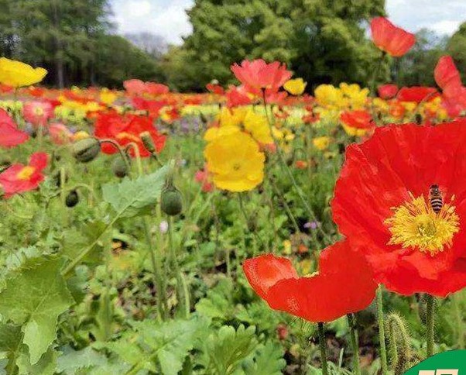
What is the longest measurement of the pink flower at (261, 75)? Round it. 0.06 m
